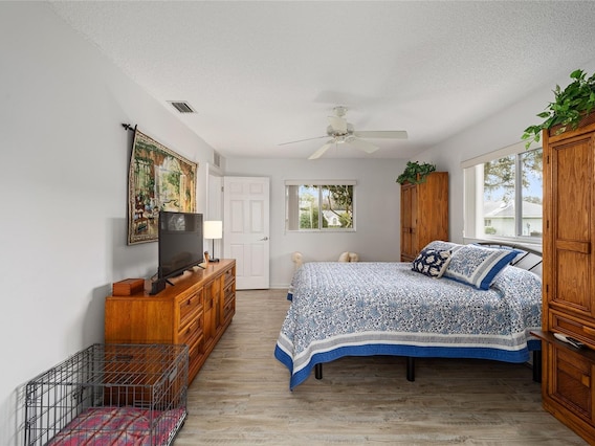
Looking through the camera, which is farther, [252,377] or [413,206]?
[413,206]

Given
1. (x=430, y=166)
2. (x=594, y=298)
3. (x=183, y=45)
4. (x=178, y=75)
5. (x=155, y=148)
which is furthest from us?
(x=430, y=166)

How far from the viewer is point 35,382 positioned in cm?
155

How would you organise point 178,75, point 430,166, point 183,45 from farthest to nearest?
point 430,166, point 178,75, point 183,45

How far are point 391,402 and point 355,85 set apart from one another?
2.45 m

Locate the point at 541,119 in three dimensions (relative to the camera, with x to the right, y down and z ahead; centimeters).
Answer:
(211, -89, 269)

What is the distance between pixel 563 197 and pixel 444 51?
120 centimetres

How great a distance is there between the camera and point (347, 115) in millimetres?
3313

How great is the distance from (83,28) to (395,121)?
116 inches

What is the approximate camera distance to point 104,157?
7.18 ft

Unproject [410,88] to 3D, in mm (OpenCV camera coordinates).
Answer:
(969, -1158, 2672)

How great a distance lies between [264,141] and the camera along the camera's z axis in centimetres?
448

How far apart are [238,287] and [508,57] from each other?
4.82 metres

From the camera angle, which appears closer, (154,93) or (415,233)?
(154,93)

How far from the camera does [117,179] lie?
7.71 feet

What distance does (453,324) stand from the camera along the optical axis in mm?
2361

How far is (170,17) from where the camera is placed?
5.74 ft

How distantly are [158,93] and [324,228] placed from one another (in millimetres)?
3756

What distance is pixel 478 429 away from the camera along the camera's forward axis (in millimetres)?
1909

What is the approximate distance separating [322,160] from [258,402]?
4338mm

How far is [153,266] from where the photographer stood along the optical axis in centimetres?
296

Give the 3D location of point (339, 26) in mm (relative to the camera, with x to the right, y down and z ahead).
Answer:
(248, -1146, 1813)

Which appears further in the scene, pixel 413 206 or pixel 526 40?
pixel 413 206
